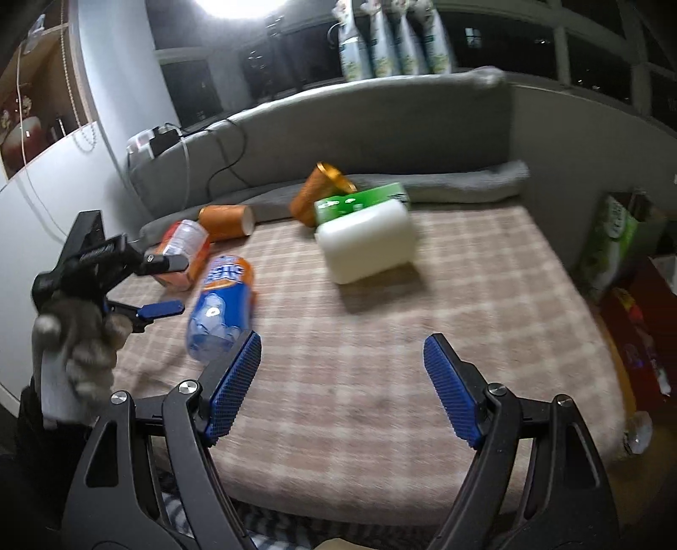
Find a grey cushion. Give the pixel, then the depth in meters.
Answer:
(381, 123), 0.359 meters

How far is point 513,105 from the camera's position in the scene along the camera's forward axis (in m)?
0.29

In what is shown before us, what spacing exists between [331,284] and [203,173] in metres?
0.38

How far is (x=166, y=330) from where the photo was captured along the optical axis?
0.990 feet

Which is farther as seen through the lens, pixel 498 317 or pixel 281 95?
pixel 281 95

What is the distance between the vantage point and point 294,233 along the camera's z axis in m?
0.41

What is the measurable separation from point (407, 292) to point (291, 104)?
1.110 ft

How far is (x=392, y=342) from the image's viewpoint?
0.23 m

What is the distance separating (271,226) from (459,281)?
0.32 m

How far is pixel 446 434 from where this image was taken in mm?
153

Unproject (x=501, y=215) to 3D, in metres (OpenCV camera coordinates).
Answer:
(0.234, -0.076, 0.322)

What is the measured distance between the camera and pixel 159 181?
479 mm

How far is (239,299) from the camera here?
0.825 feet

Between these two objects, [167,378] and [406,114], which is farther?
[406,114]

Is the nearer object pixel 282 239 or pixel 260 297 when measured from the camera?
pixel 260 297

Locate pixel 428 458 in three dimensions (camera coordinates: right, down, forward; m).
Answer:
(0.064, 0.137, 0.142)

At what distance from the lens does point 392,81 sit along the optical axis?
0.32 metres

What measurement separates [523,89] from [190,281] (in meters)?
0.61

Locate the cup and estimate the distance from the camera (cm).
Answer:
(224,222), 40.3 cm
